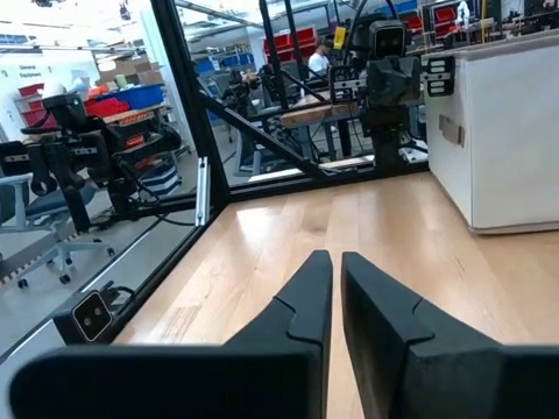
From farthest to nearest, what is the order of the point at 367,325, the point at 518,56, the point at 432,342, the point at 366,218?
the point at 366,218 > the point at 518,56 > the point at 367,325 > the point at 432,342

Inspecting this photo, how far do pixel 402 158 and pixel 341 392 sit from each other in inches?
21.78

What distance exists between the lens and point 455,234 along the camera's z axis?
19.13 inches

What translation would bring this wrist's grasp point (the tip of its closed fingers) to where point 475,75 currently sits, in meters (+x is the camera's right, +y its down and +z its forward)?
(0.199, -0.166, 0.287)

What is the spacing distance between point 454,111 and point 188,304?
424mm

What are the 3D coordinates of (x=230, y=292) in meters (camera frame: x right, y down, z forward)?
(-0.064, 0.109, 0.492)

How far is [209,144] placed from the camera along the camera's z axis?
817mm

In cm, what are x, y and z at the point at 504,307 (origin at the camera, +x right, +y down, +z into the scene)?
(21.1, 9.2, 33.7)

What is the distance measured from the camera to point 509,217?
0.444 meters

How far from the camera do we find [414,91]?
525 mm

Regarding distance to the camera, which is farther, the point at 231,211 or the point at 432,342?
the point at 231,211

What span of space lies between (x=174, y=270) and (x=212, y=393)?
59.5cm

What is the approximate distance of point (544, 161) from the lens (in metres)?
0.413

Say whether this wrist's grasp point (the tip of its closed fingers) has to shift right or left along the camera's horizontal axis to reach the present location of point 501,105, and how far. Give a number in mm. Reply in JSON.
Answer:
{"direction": "right", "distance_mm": 231}

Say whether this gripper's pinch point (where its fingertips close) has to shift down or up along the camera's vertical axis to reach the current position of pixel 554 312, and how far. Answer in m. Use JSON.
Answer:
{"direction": "down", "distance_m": 0.073}

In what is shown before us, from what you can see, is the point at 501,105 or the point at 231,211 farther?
the point at 231,211

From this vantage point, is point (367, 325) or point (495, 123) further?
point (495, 123)

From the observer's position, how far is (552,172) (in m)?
0.416

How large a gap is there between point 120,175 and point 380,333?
92.9 cm

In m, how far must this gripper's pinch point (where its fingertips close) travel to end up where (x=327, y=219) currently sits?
0.541

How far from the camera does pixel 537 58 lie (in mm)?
374

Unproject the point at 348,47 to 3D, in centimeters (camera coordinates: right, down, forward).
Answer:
(11.2, -26.1, 59.3)

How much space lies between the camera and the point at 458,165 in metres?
0.491

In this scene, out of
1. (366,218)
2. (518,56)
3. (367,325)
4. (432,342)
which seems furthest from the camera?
(366,218)

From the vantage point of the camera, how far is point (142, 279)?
1.999ft

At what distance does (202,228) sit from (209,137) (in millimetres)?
202

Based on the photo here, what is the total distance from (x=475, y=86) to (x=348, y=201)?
1.089 ft
